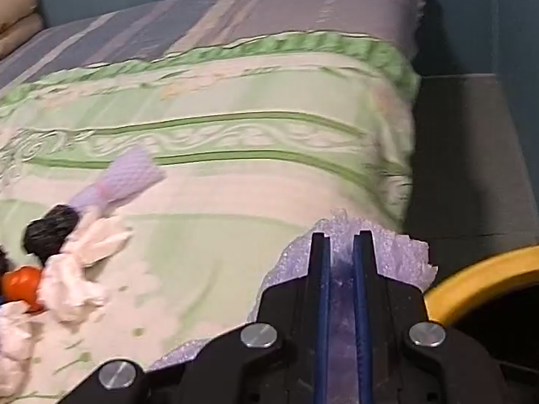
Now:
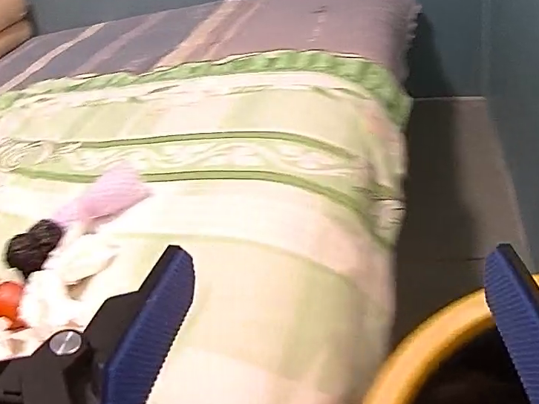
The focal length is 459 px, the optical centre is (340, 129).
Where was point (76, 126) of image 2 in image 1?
[90, 114]
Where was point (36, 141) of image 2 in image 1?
[51, 131]
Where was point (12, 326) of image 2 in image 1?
[31, 309]
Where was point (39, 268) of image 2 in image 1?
[56, 252]
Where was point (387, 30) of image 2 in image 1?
[396, 9]
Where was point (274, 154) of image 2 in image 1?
[284, 133]
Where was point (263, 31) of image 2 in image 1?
[272, 14]
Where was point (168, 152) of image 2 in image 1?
[180, 135]
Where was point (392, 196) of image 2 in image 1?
[400, 172]
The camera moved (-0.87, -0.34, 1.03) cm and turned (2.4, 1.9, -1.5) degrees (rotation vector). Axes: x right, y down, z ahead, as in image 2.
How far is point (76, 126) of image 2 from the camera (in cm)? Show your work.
In image 1: (90, 114)
Lens distortion: too large to triangulate
Depth by eye ≈ 72.4 cm
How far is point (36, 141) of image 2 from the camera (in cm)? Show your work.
In image 1: (51, 131)
Lens distortion: too large to triangulate
Depth by eye ≈ 70.1 cm
